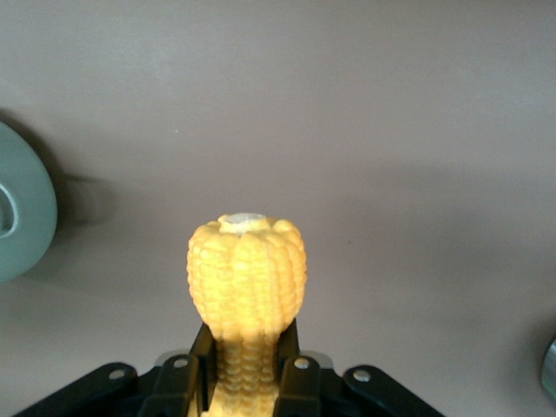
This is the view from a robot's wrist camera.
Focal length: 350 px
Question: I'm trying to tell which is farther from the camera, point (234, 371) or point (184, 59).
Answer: point (184, 59)

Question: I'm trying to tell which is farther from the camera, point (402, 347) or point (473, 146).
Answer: point (402, 347)

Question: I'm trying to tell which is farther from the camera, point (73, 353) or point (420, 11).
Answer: point (73, 353)

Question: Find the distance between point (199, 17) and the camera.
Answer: 415 millimetres

